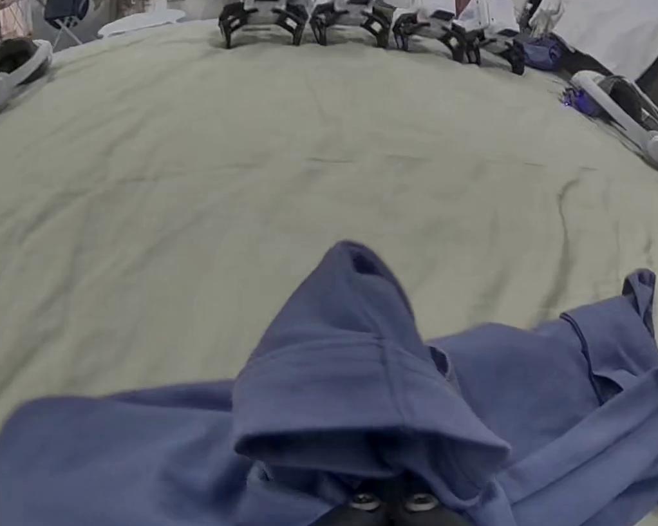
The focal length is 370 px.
Depth-wise, of the point at column 317, row 428 and the point at column 174, row 82, the nearer is the point at column 317, row 428.
Between the point at column 655, row 235 and the point at column 640, row 291, the distance is 21 centimetres.
From the look of it, the point at column 369, row 188 is 28 centimetres from the camera.
The z-distance from the camera to the point at column 335, row 89 is 43 centimetres.
For the point at column 655, row 235 versus the point at column 640, row 291, closer to the camera is the point at column 640, row 291.
The distance between the camera and the point at column 244, row 447 comes out to 9 centimetres.
Measured in 3D, the distance from the point at column 244, row 447 to the point at column 369, row 188 is 22 centimetres.
